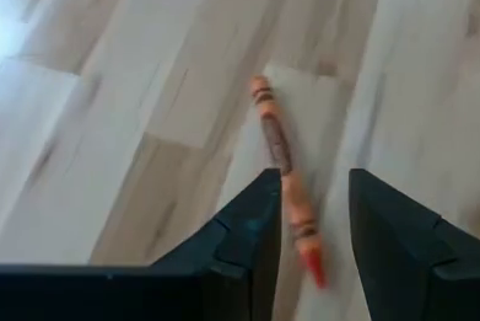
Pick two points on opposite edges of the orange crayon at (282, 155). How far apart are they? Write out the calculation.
True size ≈ 9.2 cm
Endpoints: (259, 77), (322, 286)
Size in pixels = √((322 − 259)² + (286 − 77)²) = 218 px
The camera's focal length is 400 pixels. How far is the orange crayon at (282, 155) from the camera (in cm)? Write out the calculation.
Distance from the camera = focal length × true size ÷ size in pixels = 400 × 9.2 ÷ 218 = 16.9 cm
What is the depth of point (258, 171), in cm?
17.4
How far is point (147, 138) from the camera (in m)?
0.183
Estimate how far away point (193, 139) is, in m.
0.181
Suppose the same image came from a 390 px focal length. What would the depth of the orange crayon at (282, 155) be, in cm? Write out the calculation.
Distance from the camera = focal length × true size ÷ size in pixels = 390 × 9.2 ÷ 218 = 16.5 cm
